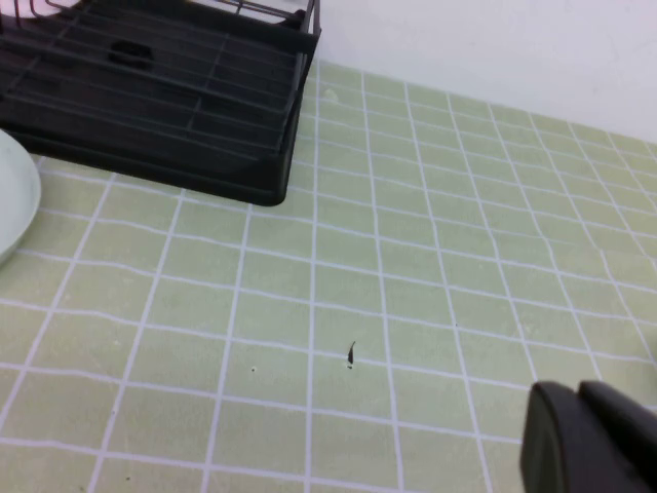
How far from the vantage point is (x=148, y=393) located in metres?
0.326

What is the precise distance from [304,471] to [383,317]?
0.130 m

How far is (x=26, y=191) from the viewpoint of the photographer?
0.387 meters

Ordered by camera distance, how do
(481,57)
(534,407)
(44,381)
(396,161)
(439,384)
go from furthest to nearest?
(481,57) > (396,161) > (439,384) > (44,381) > (534,407)

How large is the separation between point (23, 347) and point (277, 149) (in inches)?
8.90

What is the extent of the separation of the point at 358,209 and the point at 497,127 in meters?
0.265

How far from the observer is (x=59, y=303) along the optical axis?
13.90 inches

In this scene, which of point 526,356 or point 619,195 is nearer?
point 526,356

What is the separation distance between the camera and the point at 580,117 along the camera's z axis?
0.751 metres

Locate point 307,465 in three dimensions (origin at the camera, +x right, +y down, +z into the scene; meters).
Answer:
(-0.010, 0.106, 0.321)

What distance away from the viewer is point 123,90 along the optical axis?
45.9 centimetres

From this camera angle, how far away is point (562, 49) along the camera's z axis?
27.41 inches

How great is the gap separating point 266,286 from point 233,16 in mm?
168

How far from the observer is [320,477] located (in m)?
0.318

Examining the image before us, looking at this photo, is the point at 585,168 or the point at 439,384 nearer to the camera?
the point at 439,384

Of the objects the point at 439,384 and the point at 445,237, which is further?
the point at 445,237

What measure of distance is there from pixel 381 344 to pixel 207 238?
0.139 metres

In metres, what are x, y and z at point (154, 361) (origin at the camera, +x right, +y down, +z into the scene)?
(-0.094, 0.055, 0.342)

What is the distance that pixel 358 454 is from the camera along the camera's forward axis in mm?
334

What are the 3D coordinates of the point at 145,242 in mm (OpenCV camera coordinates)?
(-119, -11, 408)

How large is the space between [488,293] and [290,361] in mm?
177

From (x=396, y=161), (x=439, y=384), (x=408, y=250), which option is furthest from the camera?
(x=396, y=161)

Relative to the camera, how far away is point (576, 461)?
0.089 meters
